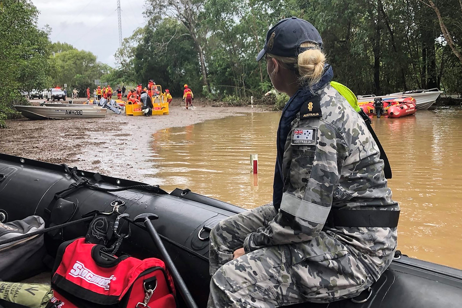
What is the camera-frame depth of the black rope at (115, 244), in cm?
227.5
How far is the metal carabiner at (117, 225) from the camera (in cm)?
239.8
